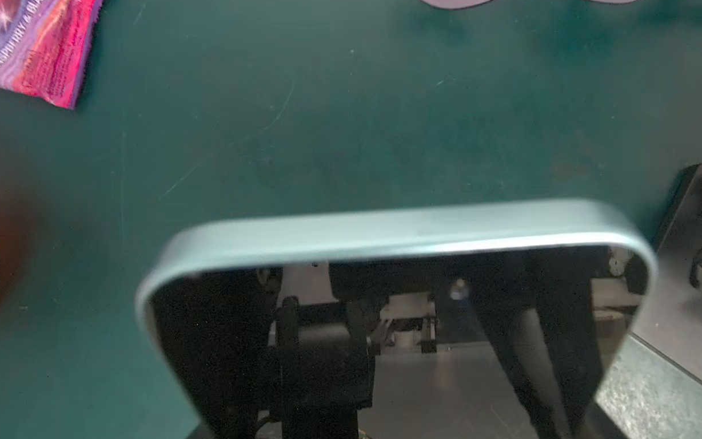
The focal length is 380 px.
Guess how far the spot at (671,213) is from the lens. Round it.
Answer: 9 in
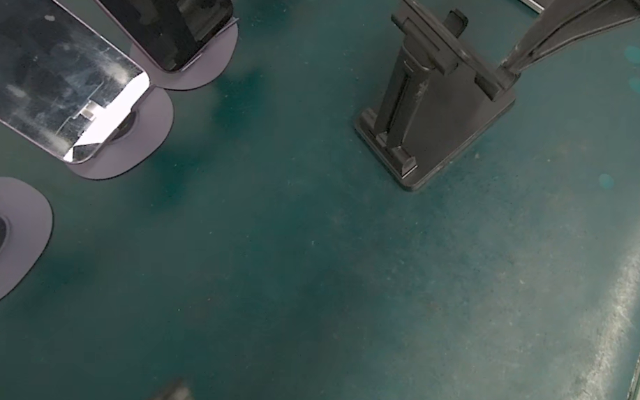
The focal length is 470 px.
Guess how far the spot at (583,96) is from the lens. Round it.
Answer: 13 in
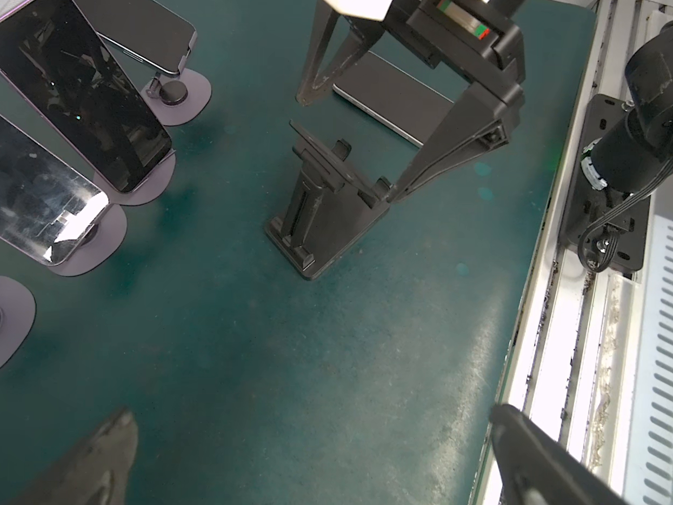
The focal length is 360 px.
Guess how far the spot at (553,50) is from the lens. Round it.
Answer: 18 in
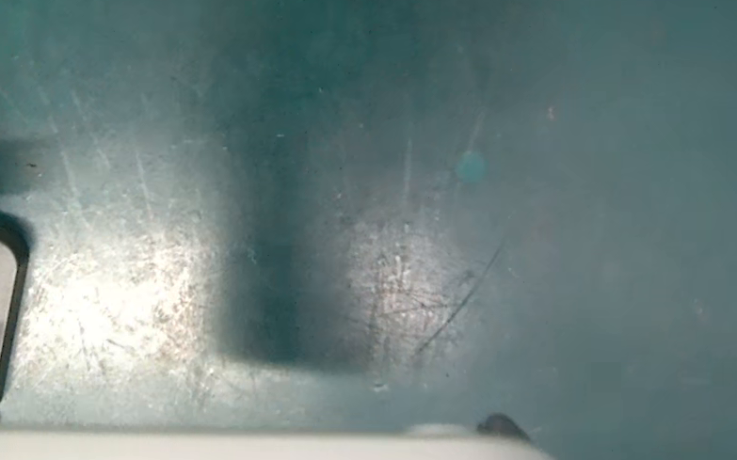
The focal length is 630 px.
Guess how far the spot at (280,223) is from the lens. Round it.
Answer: 8 in
